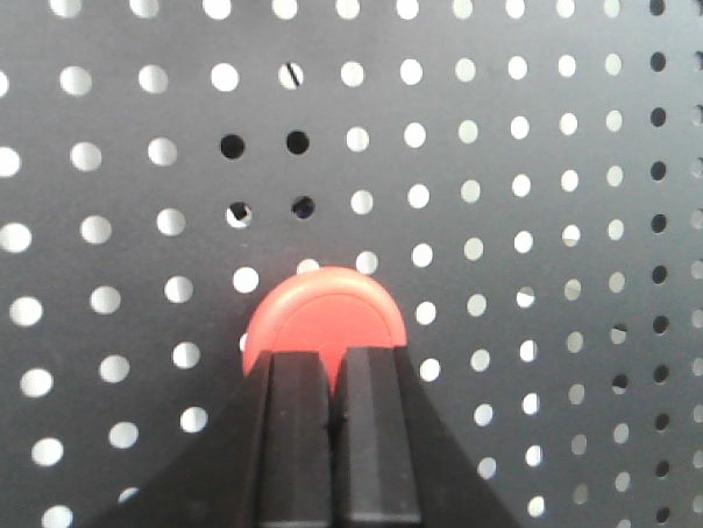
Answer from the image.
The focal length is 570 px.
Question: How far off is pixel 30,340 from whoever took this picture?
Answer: ~13.2 centimetres

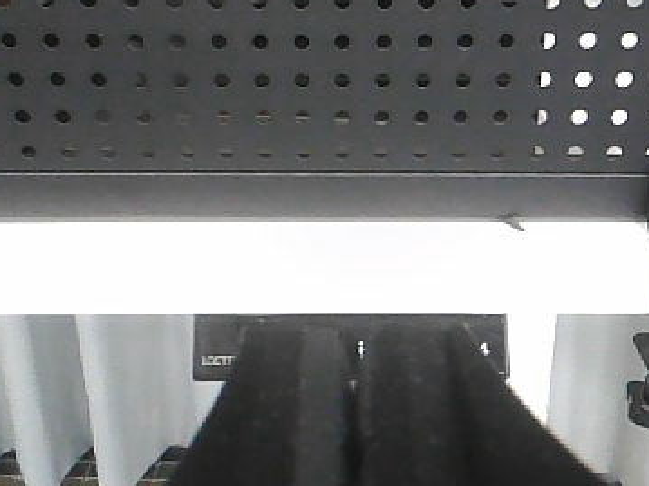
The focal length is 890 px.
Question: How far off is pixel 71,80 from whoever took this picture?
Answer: ~35.8 centimetres

